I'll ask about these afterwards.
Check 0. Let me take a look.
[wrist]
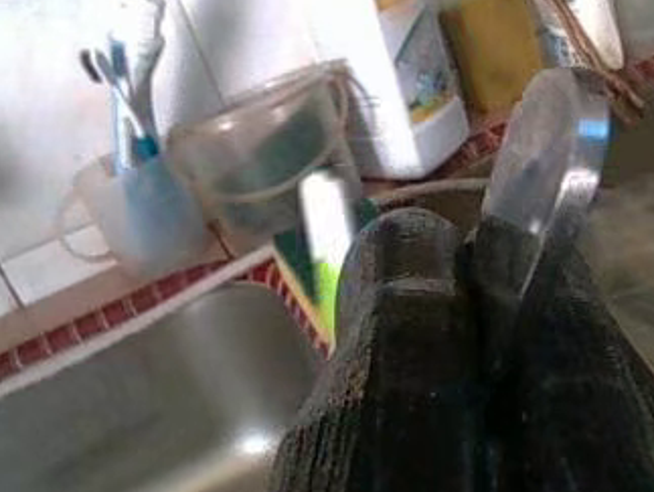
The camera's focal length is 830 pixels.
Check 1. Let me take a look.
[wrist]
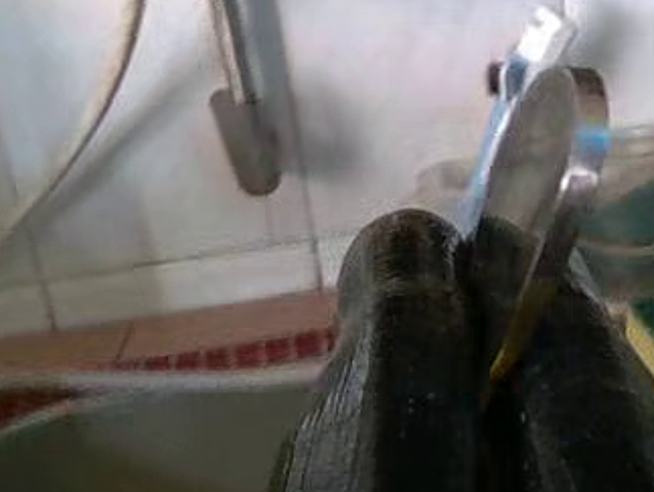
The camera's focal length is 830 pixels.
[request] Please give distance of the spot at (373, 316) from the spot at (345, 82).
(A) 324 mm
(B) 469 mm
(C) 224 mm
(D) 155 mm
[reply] B
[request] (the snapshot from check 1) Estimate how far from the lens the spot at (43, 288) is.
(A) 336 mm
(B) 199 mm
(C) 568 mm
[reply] C
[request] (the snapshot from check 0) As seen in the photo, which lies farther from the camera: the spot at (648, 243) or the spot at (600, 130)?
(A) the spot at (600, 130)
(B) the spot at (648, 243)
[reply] B
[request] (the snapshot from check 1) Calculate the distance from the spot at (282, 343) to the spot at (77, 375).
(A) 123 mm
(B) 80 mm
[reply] A
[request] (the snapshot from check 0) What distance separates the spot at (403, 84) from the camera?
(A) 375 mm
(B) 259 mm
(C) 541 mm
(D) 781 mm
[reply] C
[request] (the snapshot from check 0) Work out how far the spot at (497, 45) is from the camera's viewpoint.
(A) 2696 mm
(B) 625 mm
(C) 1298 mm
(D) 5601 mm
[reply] B
